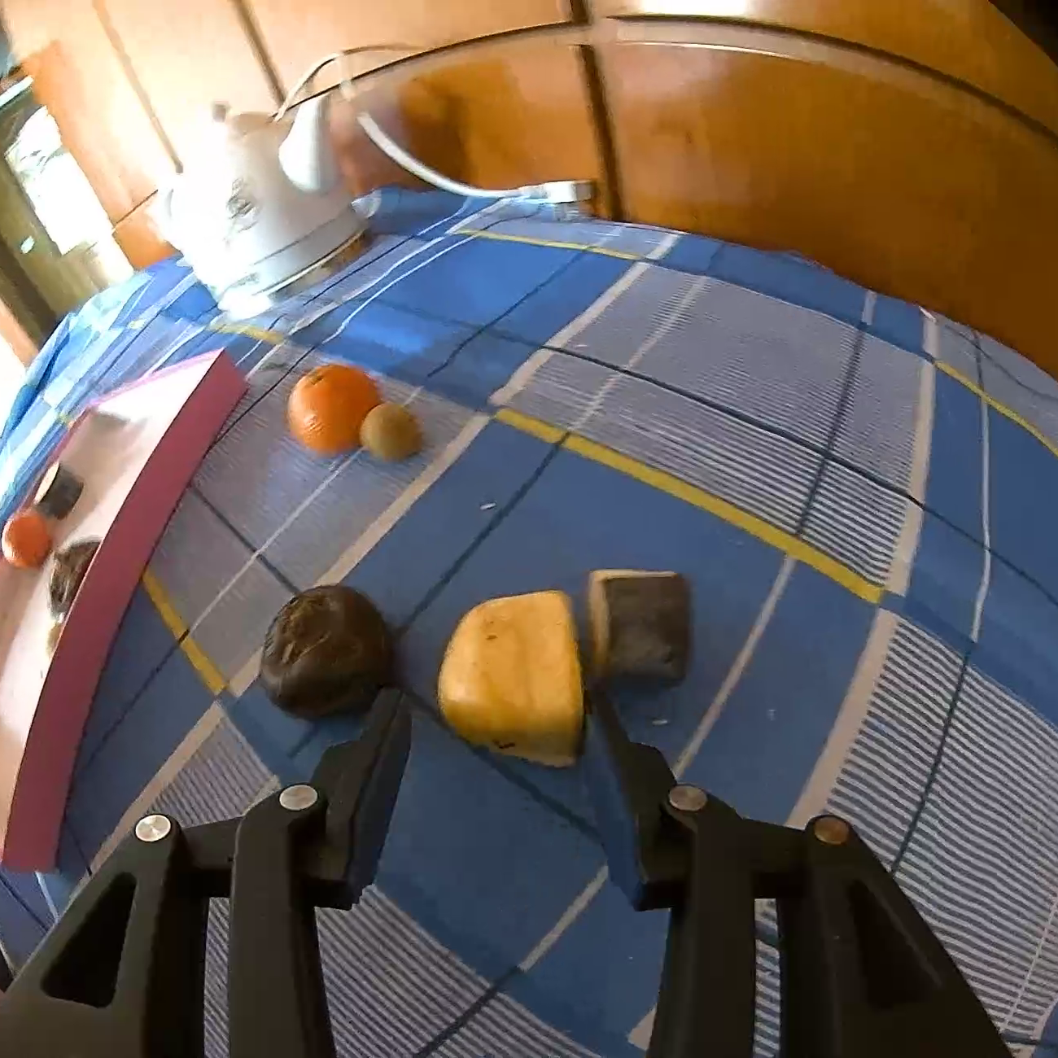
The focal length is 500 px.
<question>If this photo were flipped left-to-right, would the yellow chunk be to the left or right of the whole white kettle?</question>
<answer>left</answer>
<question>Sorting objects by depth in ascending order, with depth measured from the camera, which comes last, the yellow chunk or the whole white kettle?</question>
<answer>the whole white kettle</answer>
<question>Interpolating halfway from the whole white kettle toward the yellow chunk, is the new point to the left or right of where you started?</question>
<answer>right</answer>
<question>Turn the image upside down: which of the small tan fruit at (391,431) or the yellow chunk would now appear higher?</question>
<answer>the yellow chunk</answer>
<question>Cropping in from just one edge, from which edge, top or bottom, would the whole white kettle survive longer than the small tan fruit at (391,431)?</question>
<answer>bottom</answer>
